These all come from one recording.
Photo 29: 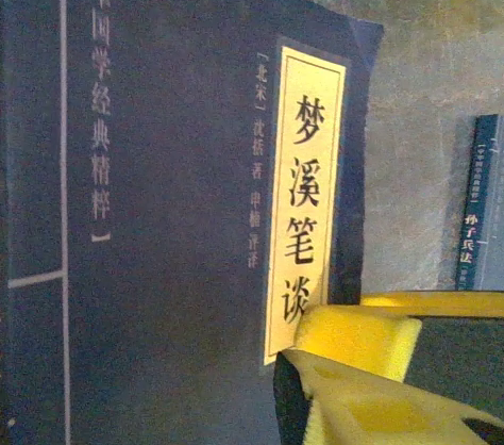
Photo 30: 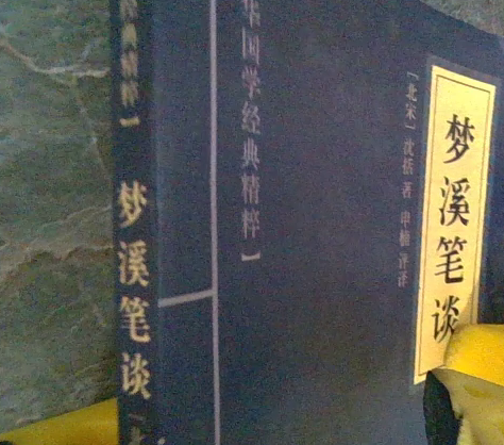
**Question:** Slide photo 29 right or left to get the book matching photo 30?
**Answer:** right

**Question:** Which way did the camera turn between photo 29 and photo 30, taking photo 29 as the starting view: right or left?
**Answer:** left

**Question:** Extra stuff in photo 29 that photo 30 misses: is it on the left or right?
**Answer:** right

